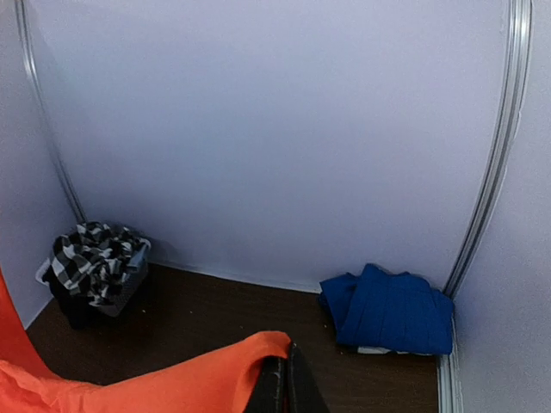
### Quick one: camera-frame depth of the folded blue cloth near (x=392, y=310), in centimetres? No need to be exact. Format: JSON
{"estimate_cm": 57}

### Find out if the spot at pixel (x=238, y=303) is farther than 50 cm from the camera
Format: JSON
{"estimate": true}

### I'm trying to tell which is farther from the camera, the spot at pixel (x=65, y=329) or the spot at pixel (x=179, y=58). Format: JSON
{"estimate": "spot at pixel (x=65, y=329)"}

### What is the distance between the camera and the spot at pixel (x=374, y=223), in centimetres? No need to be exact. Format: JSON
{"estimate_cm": 62}

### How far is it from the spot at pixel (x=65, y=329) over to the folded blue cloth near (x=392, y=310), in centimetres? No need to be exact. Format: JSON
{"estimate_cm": 86}

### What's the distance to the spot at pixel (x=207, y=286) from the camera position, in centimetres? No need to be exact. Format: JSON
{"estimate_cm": 77}

